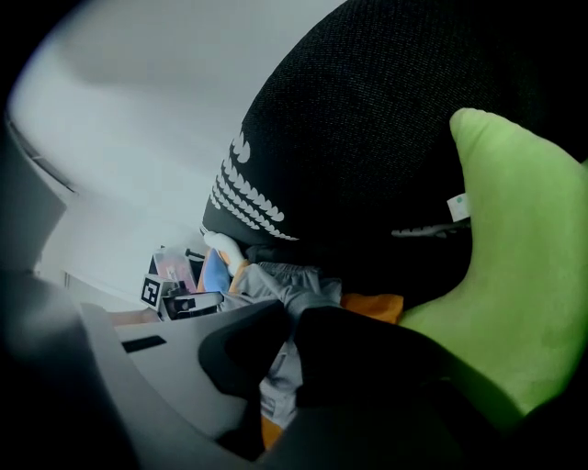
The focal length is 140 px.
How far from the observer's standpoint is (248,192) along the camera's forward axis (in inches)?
10.35

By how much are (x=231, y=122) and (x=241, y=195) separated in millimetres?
147

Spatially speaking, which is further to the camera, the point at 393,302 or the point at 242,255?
the point at 242,255

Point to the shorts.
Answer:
(284, 281)

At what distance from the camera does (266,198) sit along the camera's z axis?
0.257 m

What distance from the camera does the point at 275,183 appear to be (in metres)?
0.213

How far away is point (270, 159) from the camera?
17.9 cm

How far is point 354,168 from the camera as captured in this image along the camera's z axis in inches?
5.66

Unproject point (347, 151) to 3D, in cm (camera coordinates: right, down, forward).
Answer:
(5.8, -8.9, 13.1)

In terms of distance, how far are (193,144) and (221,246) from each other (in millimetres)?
494

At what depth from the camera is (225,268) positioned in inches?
27.48

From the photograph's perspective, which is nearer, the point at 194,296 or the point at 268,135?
the point at 268,135

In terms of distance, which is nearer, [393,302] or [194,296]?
[393,302]

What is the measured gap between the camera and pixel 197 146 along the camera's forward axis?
0.240 meters

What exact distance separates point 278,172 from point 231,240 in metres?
0.532

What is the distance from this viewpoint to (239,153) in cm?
19.6

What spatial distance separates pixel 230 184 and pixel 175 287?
0.264m

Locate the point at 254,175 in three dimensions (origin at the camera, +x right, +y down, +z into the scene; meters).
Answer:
(-0.065, -0.096, 0.218)
